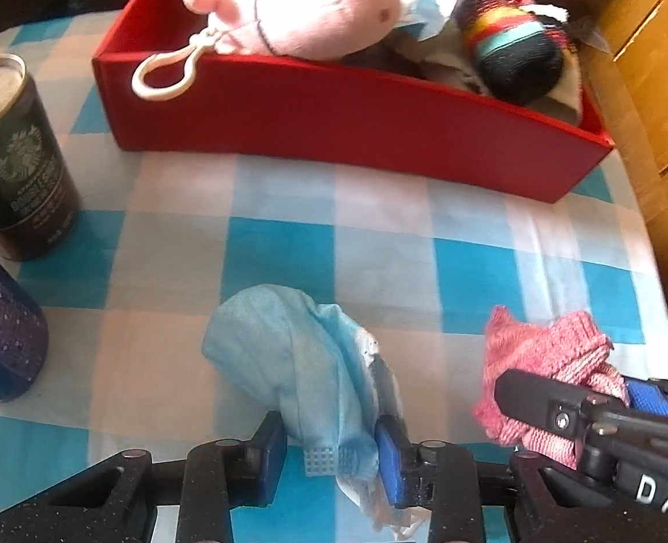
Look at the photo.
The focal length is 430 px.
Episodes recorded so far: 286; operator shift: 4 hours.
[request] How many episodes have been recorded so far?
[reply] 286 episodes
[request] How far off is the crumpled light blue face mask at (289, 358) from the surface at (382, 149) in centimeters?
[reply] 13.8
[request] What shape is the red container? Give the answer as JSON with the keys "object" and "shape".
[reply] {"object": "red container", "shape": "rectangular"}
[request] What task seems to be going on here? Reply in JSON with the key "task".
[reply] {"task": "picking up soft items from the table, perhaps to put them in the box"}
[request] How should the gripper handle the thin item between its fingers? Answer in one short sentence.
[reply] Hold it with a light but steady pinch so it doesn't tear or slip out.
